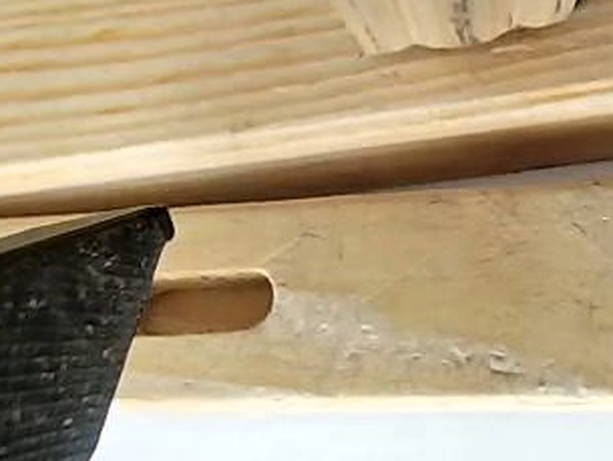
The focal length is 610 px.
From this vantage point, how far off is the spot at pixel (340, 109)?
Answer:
Somewhere near 10.5 centimetres.
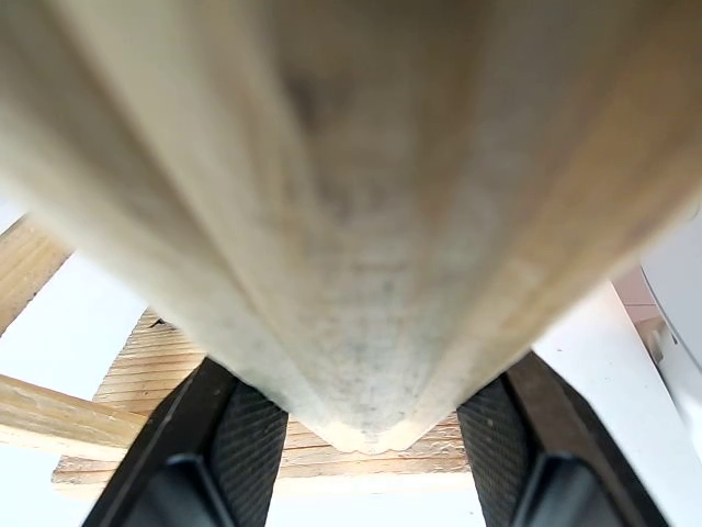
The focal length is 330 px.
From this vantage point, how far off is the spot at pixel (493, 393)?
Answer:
Somewhere near 6.5 centimetres.
